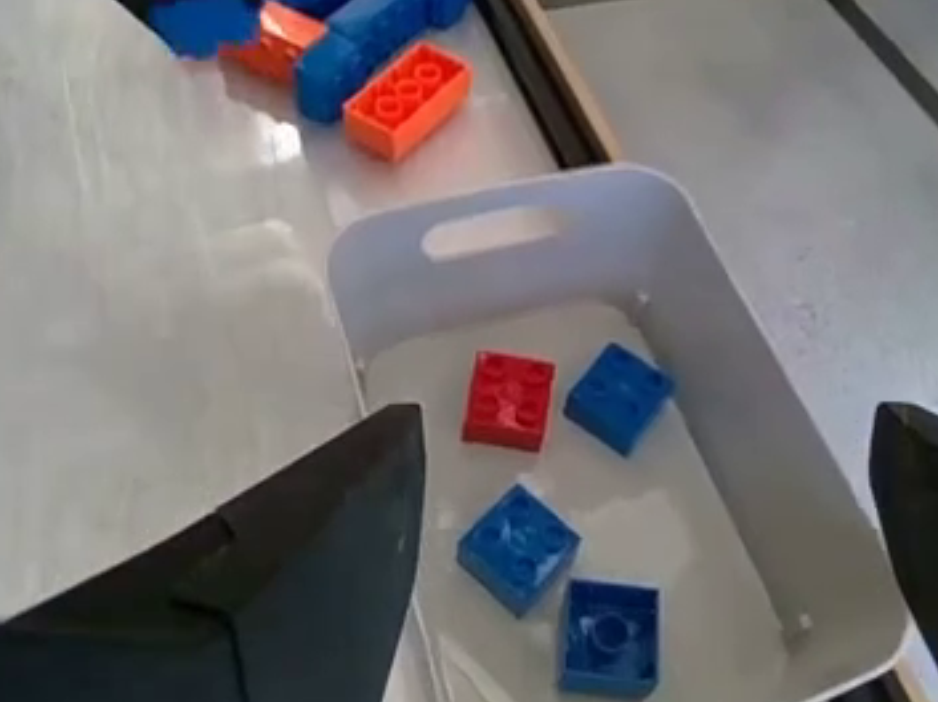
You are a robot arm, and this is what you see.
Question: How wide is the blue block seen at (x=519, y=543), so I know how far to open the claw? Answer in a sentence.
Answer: From the image, the width of the blue block seen at (x=519, y=543) is estimated at 3.2 cm.

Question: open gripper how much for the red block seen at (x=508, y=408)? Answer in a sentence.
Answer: The red block seen at (x=508, y=408) is approximately 3.2 cm in width.

